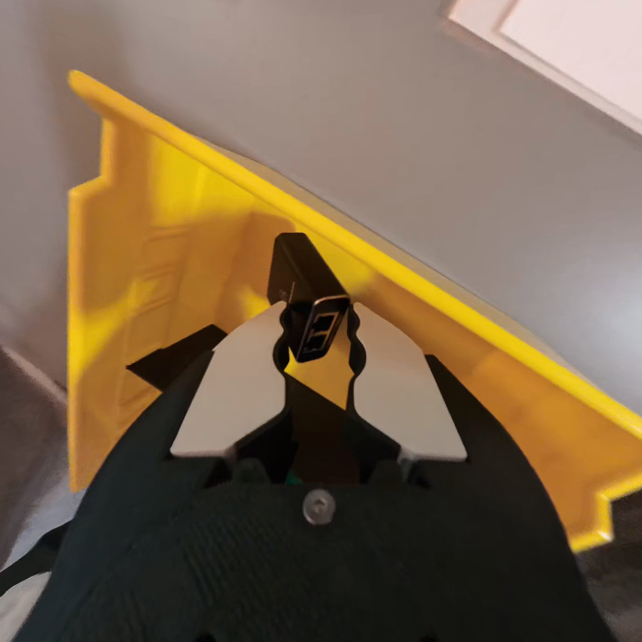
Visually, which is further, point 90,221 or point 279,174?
point 279,174

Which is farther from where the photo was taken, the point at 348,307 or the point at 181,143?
the point at 348,307

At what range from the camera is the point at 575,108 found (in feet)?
0.392

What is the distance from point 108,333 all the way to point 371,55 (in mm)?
195

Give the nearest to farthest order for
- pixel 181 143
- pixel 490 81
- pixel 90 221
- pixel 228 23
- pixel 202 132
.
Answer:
pixel 181 143
pixel 90 221
pixel 490 81
pixel 228 23
pixel 202 132

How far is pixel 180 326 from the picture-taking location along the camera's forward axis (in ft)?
0.640

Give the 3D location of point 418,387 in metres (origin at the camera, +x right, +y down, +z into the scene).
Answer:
(0.029, 0.020, 0.082)

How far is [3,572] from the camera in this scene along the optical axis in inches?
12.80

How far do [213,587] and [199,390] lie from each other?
4.7 centimetres

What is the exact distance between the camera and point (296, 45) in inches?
5.52

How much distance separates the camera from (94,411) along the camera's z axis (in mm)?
174

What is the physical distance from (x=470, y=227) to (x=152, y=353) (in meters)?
0.215

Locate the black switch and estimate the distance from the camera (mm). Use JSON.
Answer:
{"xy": [302, 274], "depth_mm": 123}

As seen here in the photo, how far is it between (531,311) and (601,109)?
9.5cm

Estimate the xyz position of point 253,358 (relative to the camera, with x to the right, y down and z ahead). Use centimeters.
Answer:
(-2.3, 1.3, 9.1)

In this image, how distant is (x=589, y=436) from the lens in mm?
102

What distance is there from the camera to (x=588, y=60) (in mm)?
113

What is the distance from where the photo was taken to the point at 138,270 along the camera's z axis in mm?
134
